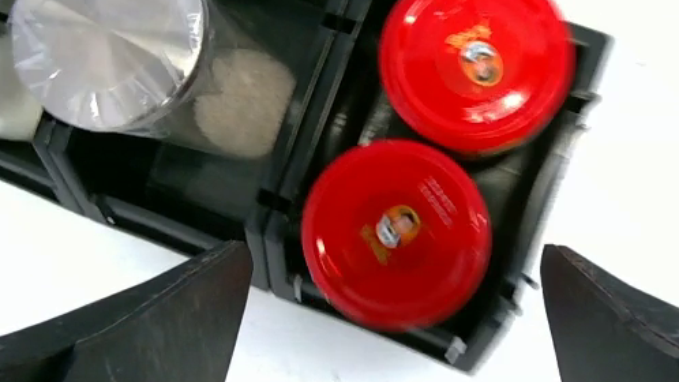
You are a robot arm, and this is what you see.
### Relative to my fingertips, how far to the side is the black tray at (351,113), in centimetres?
2.5 centimetres left

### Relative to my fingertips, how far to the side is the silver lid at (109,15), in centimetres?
9.4 centimetres left

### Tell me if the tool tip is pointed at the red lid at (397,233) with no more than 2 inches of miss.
yep

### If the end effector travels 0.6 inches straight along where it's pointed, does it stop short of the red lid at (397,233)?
yep

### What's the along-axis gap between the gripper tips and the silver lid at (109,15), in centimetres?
7.2 centimetres

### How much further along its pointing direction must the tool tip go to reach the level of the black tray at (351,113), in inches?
4.5 inches

